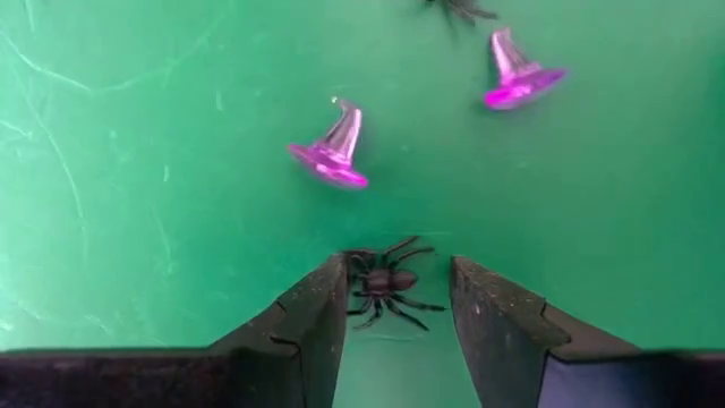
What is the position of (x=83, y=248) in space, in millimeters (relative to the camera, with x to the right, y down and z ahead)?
(-78, 11, 100)

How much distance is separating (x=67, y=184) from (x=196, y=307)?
0.158ft

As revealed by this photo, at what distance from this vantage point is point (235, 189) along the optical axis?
0.101 m

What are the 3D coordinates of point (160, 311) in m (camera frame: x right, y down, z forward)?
(-0.058, 0.029, 0.103)

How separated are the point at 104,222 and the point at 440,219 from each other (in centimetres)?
9.3

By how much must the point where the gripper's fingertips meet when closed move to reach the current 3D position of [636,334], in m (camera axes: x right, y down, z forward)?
(0.073, 0.020, 0.002)

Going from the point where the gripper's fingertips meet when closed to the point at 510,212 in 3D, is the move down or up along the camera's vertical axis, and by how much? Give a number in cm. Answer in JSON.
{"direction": "up", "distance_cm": 1.8}

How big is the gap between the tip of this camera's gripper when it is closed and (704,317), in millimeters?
96

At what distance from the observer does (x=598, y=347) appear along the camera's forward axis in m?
0.058

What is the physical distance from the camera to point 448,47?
100 mm

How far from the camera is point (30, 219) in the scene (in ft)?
0.323

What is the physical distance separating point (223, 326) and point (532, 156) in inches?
3.97

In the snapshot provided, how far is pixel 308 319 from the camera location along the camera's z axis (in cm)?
6.7

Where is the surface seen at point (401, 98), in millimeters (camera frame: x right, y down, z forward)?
(10, -30, 101)

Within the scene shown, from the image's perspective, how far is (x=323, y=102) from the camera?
0.100 m

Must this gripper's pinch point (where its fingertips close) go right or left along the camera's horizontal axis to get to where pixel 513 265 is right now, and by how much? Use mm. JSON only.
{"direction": "right", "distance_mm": 33}

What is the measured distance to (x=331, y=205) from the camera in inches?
4.04

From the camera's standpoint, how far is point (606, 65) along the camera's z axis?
0.103 meters

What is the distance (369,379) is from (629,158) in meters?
0.100

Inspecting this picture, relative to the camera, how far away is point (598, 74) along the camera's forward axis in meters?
0.103

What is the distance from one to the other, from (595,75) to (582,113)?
0.037 ft
